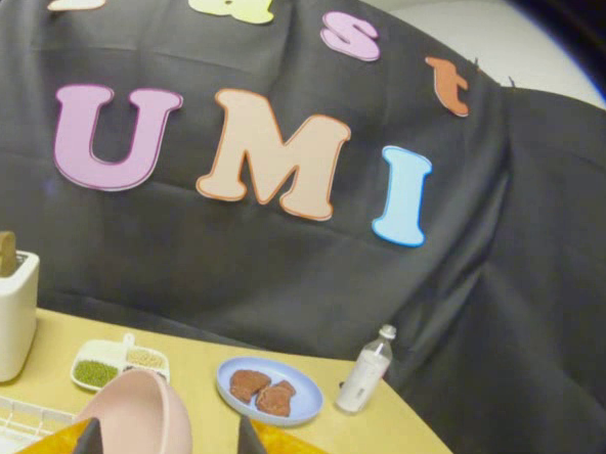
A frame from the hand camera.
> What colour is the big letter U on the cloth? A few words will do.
Pinkish purple
> How far back from the lens is the surface at (139, 232) in m? Round it.
About 0.74 m.
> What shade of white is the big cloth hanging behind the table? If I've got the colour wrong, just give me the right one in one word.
Black
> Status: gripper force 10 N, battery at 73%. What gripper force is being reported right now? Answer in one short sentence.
The reported gripper force is 10 N.
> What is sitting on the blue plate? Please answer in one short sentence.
Two brown, patty-like pieces are on the blue plate.
> What's the range from the camera to the surface at (208, 190) in m? Round it.
About 0.78 m.
> Along the viewing direction, how far away is the small bottle at pixel (365, 369) in m? Round it.
About 0.57 m.
